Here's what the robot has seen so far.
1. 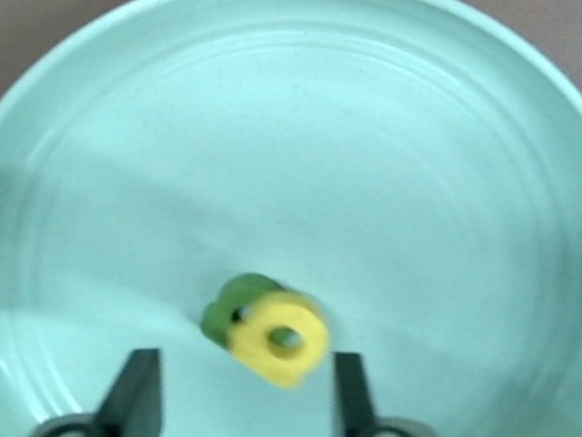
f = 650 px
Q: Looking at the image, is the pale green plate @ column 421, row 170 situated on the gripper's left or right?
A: right
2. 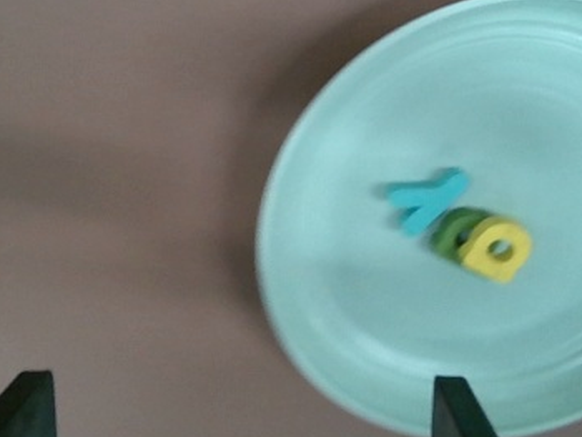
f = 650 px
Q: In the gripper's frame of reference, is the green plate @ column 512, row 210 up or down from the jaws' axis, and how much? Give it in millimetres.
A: up by 24
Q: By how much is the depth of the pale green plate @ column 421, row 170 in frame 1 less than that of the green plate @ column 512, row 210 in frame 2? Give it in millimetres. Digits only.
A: 85
